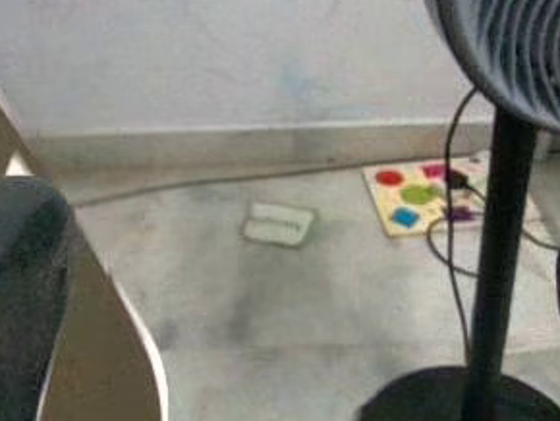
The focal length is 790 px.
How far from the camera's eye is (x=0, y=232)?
0.08 meters

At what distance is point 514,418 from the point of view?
0.98 metres

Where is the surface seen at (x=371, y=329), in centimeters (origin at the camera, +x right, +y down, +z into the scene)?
(13.2, 17.1, 113.9)

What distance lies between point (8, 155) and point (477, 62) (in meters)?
0.31

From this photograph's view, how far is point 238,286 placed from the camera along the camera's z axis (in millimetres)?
1213

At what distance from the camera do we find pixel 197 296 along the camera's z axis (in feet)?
3.94

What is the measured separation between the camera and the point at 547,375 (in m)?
1.06

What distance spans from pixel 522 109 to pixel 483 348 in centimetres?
37.3

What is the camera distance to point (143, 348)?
0.40 meters

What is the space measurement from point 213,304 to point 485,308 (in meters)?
0.50

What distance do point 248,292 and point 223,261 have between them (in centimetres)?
8.2

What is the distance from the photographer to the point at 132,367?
38.1 centimetres

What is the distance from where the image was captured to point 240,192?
139.3 centimetres

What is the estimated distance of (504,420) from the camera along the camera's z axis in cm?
98.1

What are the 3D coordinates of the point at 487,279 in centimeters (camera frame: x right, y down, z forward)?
(20.3, 6.7, 77.2)

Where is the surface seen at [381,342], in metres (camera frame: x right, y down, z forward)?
(0.143, 0.187, 1.119)
